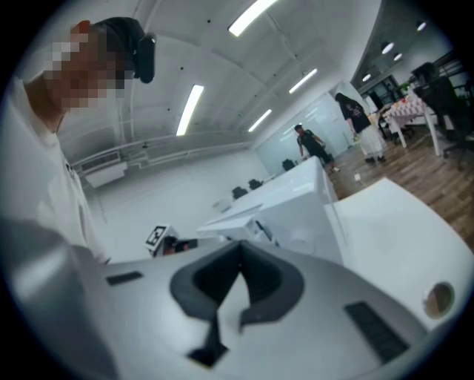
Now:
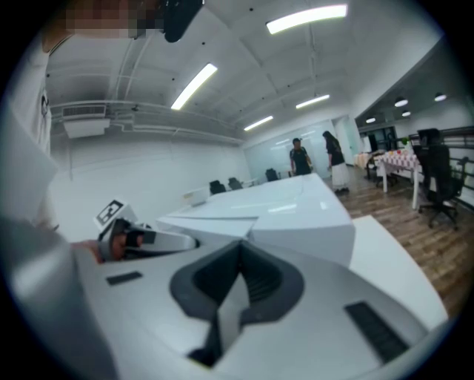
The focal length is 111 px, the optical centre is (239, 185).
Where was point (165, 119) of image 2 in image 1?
[175, 147]
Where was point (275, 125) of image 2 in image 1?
[276, 116]
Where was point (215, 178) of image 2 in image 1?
[235, 185]
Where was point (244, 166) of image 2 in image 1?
[259, 165]
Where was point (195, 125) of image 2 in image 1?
[203, 143]
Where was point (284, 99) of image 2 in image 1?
[276, 89]
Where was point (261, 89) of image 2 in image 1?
[250, 88]
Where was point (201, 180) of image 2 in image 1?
[223, 190]
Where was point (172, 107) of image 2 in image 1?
[177, 133]
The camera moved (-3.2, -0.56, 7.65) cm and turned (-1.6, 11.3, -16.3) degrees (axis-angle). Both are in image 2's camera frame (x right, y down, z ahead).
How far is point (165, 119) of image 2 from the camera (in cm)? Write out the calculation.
Match in image 1: (175, 147)
Lens distortion: too large to triangulate
Depth by eye ~ 271.0 cm
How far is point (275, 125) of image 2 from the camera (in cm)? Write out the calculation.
Match in image 1: (276, 116)
Lens distortion: too large to triangulate
Depth by eye ~ 491.8 cm
